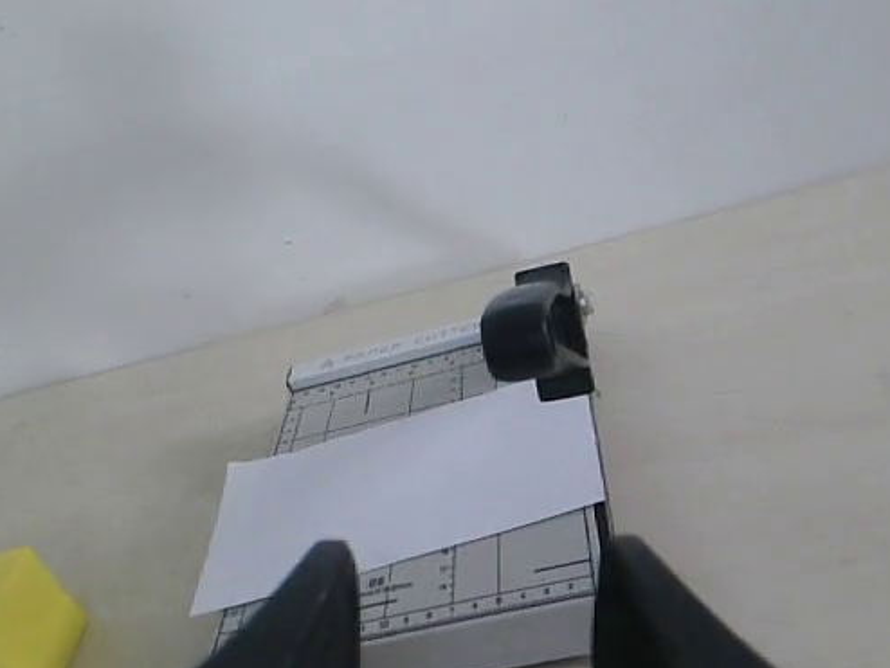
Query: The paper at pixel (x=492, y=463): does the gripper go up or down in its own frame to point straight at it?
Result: down
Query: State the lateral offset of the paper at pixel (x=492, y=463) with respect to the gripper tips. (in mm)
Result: right 10
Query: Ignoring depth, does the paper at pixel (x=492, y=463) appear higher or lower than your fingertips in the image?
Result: higher
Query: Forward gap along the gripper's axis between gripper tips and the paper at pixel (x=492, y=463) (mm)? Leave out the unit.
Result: 295
